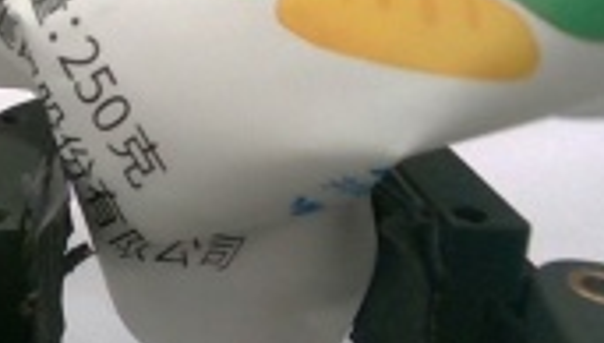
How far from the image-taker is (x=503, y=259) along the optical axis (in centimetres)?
8.0

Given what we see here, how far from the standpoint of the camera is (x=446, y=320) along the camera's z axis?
0.266 feet

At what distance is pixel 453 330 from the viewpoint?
8.2cm

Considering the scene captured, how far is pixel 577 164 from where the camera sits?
0.223m

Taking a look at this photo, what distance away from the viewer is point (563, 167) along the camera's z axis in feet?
0.733
